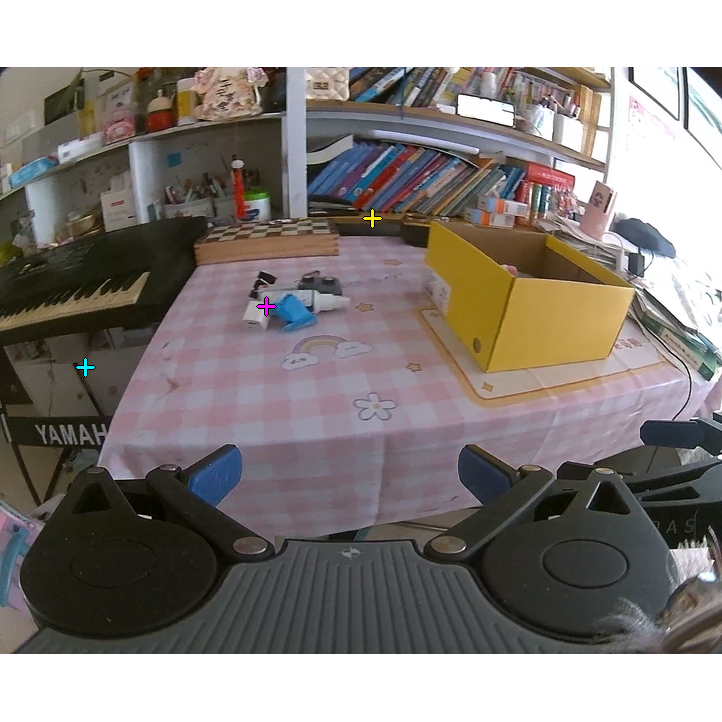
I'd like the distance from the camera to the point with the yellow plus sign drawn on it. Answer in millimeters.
762 millimeters.
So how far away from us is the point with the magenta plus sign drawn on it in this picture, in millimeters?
401 millimeters.
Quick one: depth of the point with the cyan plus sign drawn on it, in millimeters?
896 millimeters.
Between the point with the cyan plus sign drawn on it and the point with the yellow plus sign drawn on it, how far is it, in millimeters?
1029 millimeters.
